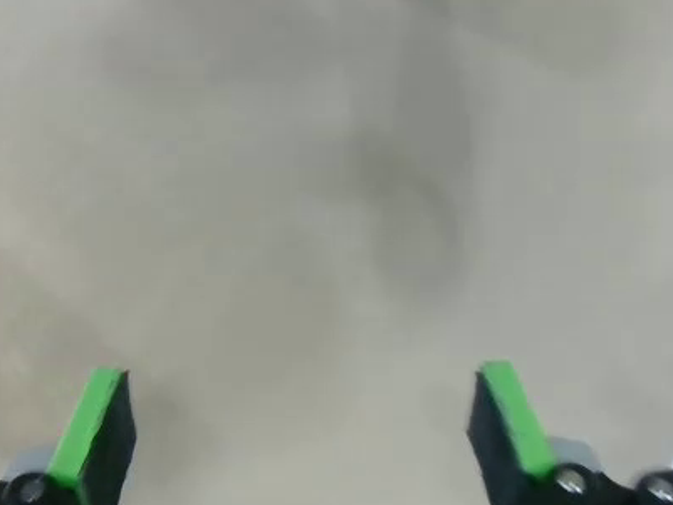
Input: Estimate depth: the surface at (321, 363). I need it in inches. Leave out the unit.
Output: 11.5
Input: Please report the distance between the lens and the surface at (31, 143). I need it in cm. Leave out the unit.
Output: 27.7
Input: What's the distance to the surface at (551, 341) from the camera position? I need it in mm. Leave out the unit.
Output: 288
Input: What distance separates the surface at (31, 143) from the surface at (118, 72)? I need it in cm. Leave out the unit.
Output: 5.9
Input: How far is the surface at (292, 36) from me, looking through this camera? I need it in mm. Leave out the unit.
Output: 268
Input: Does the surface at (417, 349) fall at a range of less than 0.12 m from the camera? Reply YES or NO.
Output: NO
